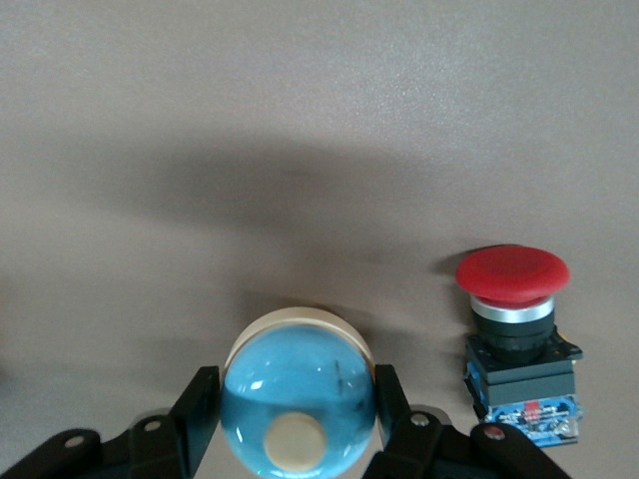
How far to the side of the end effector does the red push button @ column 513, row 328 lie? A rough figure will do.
8 cm right
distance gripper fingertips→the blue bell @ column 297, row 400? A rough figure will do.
about 4 cm
